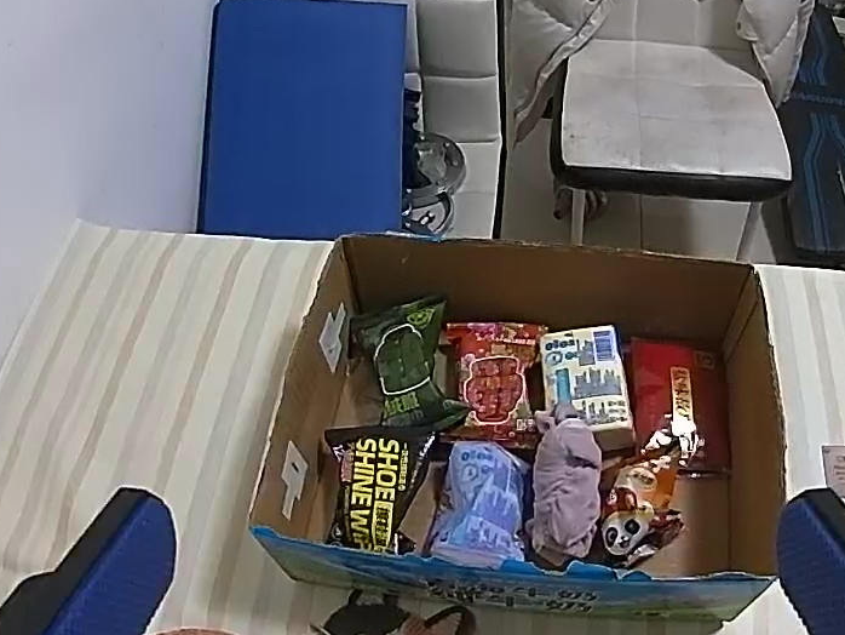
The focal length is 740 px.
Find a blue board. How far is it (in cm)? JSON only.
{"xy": [308, 78], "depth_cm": 101.2}
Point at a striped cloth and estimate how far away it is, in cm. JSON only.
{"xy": [147, 362], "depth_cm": 61.9}
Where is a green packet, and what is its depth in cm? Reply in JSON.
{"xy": [402, 341], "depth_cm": 56.3}
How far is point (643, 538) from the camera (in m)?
0.466
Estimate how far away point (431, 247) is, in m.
0.564
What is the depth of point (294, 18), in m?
0.999
